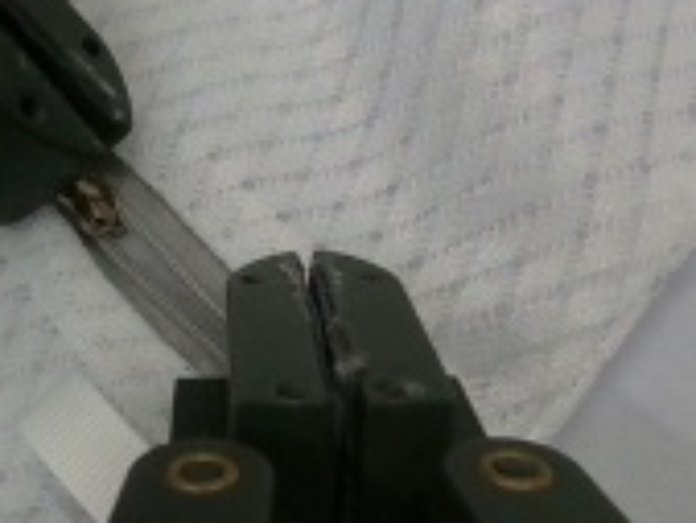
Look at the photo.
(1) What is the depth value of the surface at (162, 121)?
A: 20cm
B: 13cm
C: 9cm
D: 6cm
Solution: B
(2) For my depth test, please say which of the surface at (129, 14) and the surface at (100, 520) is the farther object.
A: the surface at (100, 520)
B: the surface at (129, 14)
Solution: B
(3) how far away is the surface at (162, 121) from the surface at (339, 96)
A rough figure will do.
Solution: 3cm
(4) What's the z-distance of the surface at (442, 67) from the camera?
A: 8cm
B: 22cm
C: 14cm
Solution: C
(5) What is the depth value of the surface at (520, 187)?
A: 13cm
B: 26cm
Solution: A
